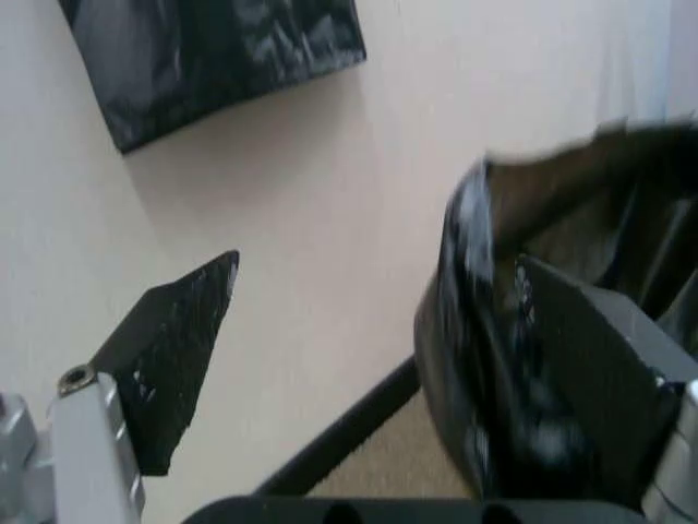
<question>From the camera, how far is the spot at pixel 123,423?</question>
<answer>2.7 inches</answer>
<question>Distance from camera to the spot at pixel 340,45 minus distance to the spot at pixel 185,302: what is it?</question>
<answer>12.6 inches</answer>
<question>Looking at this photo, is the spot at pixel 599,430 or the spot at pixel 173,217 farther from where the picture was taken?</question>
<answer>the spot at pixel 173,217</answer>
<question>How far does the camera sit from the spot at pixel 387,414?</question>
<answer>22.9 inches</answer>
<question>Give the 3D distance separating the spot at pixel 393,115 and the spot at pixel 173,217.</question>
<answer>12.2 inches</answer>
